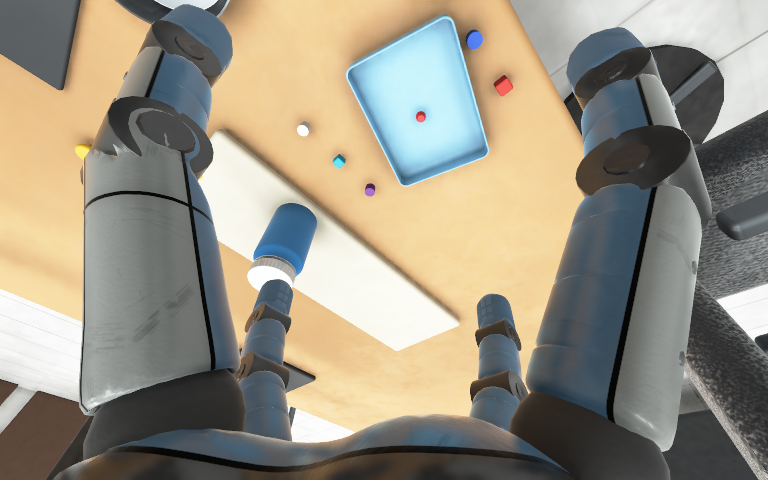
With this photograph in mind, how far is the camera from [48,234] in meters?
0.558

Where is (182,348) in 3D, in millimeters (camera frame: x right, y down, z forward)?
(-28, 15, 43)

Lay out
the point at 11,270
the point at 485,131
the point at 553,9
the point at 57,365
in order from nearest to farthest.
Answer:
the point at 485,131, the point at 11,270, the point at 553,9, the point at 57,365

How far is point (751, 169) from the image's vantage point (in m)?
0.608

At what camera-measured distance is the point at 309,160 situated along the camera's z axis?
1.426 feet

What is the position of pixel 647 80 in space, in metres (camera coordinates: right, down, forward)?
(0.057, -0.035, 0.068)

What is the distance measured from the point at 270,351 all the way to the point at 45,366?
4.014 metres

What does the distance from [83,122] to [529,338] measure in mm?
859

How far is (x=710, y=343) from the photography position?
18.43 inches

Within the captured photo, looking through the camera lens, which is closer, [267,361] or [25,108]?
[267,361]

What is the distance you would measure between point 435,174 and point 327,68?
18.0 cm

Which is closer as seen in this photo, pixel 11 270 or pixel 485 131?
pixel 485 131

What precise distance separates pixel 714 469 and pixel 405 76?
296.8 centimetres

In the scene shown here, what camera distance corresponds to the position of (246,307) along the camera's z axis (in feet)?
2.212

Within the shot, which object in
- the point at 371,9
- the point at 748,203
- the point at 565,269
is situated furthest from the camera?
the point at 748,203

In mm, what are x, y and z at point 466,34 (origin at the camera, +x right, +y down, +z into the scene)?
(86, -215, 328)

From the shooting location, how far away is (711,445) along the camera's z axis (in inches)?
77.36

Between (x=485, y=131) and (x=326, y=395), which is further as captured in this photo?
(x=326, y=395)

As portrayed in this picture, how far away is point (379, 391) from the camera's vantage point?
3.015 feet

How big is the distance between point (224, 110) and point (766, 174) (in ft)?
3.195

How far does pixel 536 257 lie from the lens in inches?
20.98

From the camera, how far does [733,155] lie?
0.603 meters

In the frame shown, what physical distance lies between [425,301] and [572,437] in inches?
22.42
